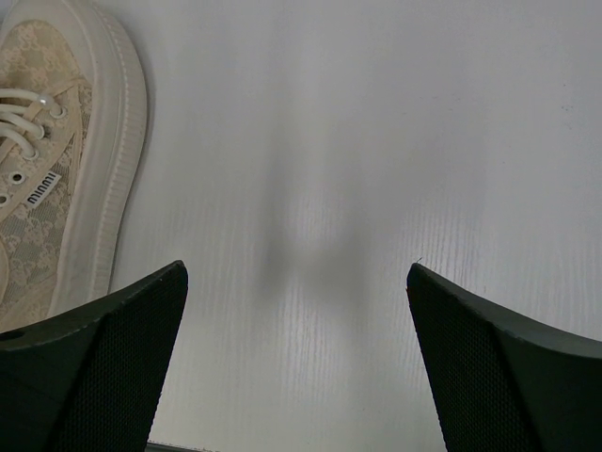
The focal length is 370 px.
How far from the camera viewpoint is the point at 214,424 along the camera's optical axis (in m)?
0.266

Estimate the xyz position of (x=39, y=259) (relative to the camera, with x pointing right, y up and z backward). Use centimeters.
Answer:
(-15.2, -2.0, -21.1)

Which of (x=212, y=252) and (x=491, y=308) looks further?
(x=212, y=252)

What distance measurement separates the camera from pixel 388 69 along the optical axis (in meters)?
0.255

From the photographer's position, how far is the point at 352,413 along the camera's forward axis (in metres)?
0.254

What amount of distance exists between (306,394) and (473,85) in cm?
24.2

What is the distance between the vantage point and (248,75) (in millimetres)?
268

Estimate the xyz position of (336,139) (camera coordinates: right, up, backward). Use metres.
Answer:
(0.024, 0.060, -0.259)

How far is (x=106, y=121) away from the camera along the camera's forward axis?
9.33 inches

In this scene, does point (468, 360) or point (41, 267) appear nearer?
point (468, 360)

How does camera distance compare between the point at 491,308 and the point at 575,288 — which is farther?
the point at 575,288

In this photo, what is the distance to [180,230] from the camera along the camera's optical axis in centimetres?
27.2

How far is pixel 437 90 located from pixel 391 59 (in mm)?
39

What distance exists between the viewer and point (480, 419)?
0.089 m

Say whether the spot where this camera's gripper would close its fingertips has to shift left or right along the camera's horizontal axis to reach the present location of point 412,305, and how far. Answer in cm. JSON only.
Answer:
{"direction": "right", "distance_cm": 4.6}

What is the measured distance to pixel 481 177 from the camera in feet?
0.806

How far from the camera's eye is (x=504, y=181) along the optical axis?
24.4cm

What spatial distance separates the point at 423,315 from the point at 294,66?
20.4cm

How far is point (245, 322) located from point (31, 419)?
0.202 m

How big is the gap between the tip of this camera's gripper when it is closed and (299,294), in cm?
11.5

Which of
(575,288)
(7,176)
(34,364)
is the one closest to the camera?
(34,364)

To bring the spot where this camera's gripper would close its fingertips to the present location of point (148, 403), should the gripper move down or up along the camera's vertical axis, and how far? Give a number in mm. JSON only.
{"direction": "down", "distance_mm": 37}

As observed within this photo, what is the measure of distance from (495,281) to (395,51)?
17.1 centimetres

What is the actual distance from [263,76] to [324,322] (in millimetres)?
181

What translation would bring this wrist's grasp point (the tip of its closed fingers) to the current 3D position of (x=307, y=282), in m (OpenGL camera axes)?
(0.006, -0.022, -0.110)

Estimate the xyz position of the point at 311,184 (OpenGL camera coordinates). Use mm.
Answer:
(7, 29, -260)

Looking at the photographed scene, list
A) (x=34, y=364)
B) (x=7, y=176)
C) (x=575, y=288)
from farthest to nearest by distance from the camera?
(x=575, y=288), (x=7, y=176), (x=34, y=364)
